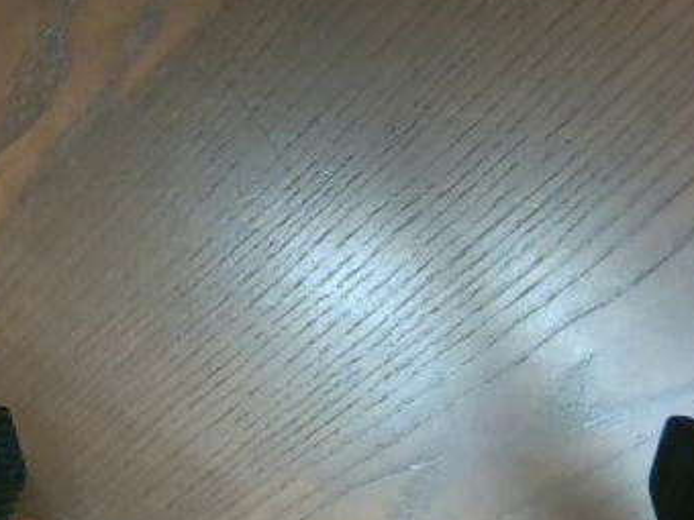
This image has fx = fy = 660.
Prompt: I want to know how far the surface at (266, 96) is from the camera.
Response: I'd say 189 mm.

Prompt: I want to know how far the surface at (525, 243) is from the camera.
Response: I'd say 221 mm.

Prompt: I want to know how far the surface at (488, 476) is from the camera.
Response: I'd say 276 mm.

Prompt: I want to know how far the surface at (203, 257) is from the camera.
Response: I'd say 214 mm.

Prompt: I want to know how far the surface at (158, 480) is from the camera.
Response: I'd say 262 mm.

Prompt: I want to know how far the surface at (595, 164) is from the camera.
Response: I'd say 208 mm.

